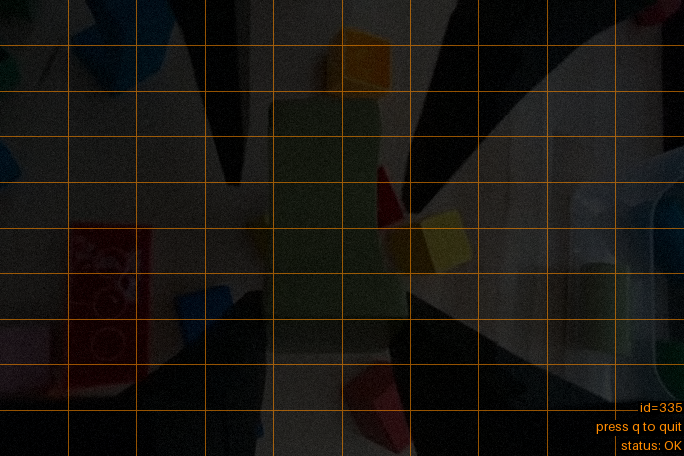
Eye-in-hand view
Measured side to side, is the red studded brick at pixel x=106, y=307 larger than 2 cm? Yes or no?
Yes.

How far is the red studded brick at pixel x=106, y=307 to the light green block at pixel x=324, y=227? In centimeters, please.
11.3

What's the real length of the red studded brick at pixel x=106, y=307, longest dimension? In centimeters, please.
6.4

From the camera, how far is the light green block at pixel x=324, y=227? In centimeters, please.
10.0

